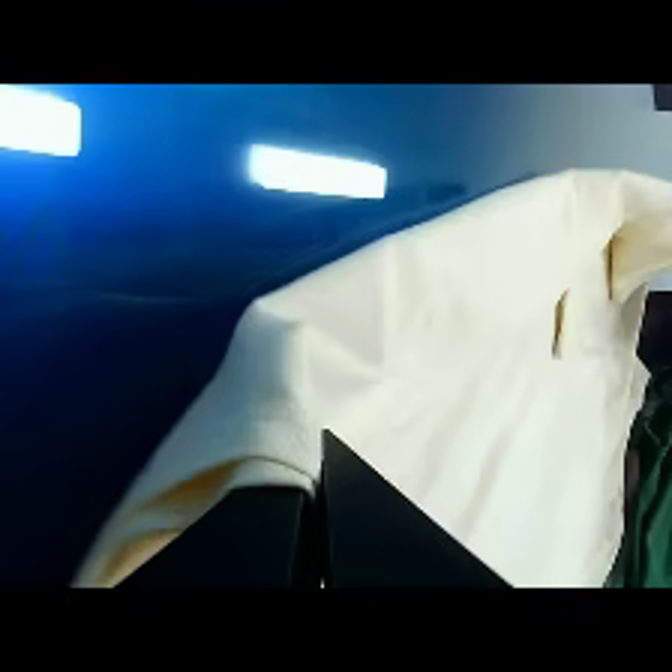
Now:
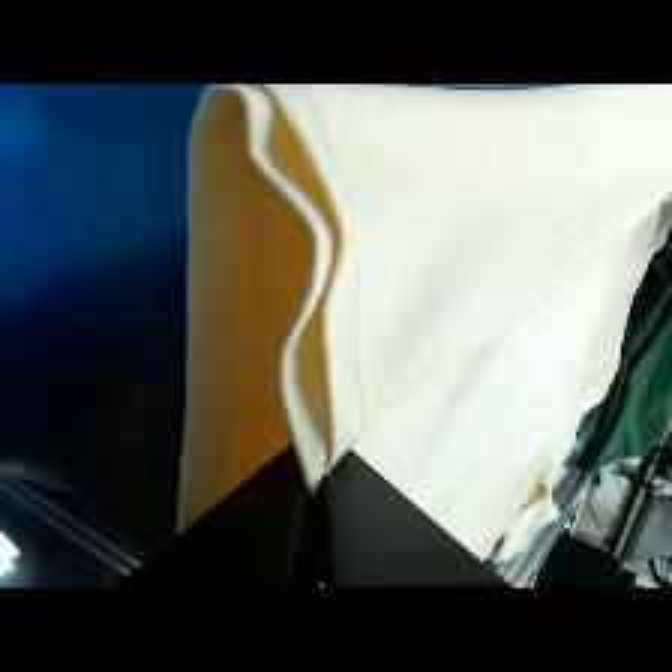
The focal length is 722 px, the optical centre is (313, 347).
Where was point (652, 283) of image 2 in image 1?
[646, 447]
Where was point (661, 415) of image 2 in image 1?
out of view
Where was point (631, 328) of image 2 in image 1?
[634, 492]
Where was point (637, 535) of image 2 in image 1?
out of view
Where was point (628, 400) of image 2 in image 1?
[649, 564]
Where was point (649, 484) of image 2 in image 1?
out of view
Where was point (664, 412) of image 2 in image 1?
out of view
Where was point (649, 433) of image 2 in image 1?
out of view
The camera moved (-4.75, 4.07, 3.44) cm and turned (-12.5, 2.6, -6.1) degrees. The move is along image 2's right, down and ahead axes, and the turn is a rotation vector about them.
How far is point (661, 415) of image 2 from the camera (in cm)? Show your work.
Match in image 1: out of view, so can't triangulate
Depth by eye ~ 99.8 cm
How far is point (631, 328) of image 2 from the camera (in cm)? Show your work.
Match in image 1: (634, 492)
Lens distortion: small
With the camera's turn undone = (634, 492) rotated by (12.5, -2.6, 6.1) degrees = (580, 362)
Disparity in x = 580 - 631 = -51 px
Pixels from centre = 580 - 313 = 267 px
Depth = (focal length * move right - pixels from centre * move ahead) / disparity = (722 * (-4.75) - 267 * 3.44) / (-51) = (-3429.5 - 918.48) / (-51) = -4347.98 / (-51) = 85.3 cm
